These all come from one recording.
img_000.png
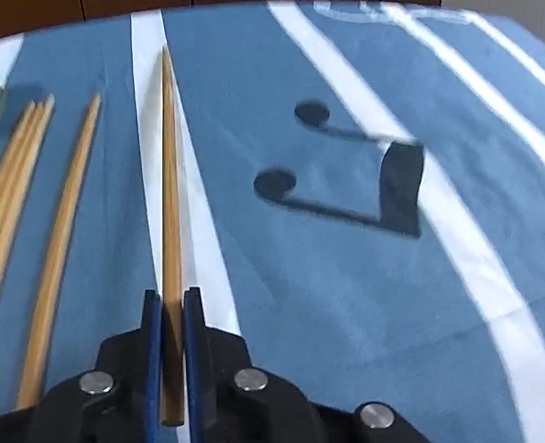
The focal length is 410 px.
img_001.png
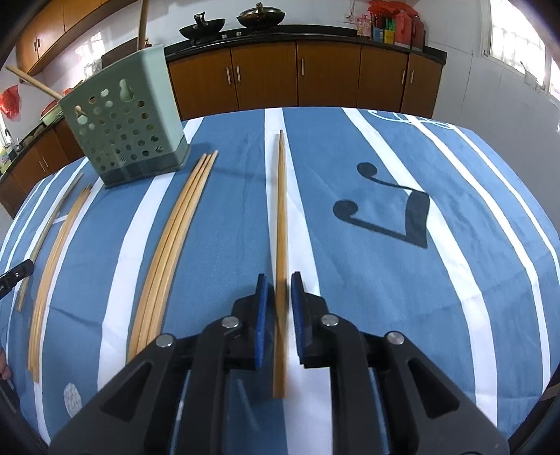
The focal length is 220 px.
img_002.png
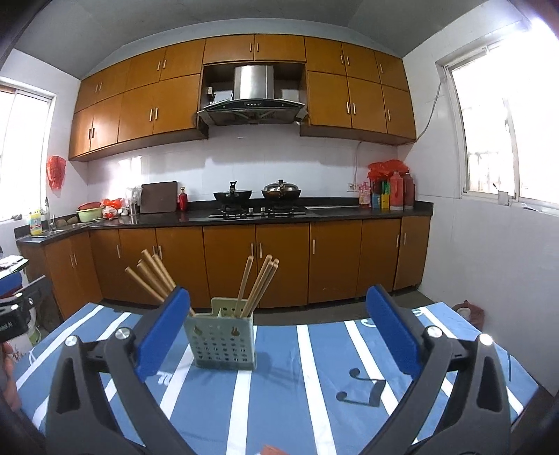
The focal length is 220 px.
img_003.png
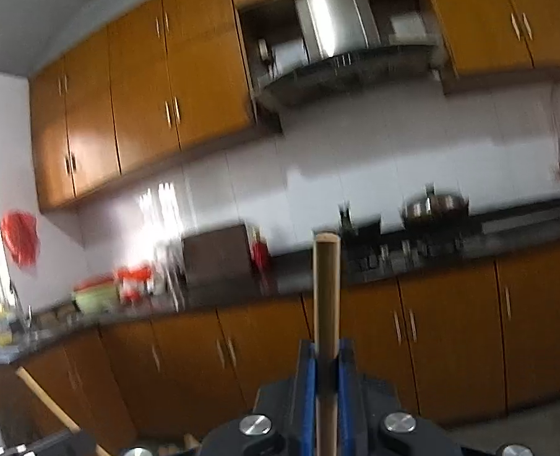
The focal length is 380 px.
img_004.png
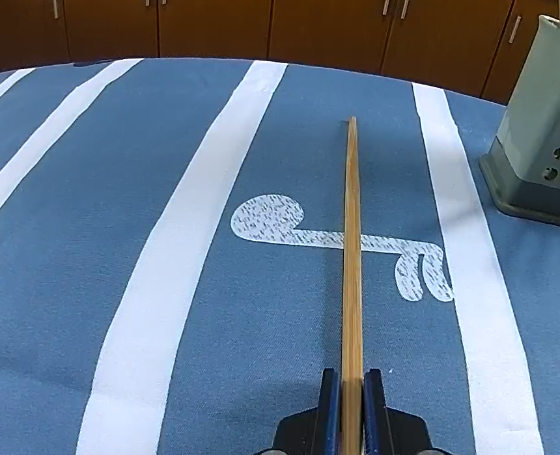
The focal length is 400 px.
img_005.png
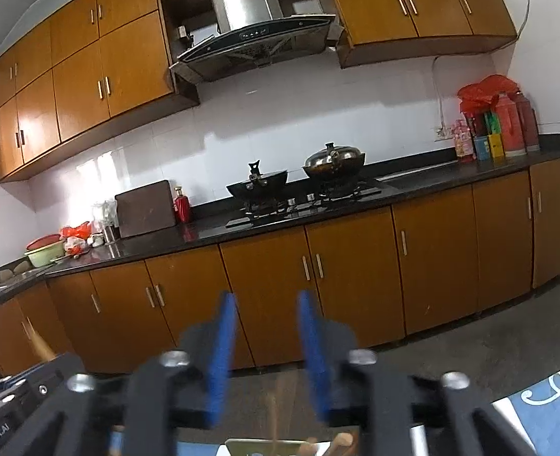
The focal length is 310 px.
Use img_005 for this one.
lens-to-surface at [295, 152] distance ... 180.1 cm.
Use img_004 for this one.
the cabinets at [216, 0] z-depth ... 113.8 cm.
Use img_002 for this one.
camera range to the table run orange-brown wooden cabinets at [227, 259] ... 150.7 cm.
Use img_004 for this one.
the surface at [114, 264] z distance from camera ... 16.0 cm.
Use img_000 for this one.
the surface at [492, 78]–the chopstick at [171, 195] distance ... 30.4 cm.
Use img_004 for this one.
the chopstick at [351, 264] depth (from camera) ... 15.8 cm.
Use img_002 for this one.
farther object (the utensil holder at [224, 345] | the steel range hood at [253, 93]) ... The steel range hood.
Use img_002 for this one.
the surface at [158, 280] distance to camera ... 29.9 cm.
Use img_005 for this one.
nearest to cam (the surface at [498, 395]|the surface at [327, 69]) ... The surface at [498, 395].
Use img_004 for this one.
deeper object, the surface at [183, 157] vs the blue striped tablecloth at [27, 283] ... The surface at [183, 157].
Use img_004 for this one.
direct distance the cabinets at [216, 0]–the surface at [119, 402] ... 130.0 cm.
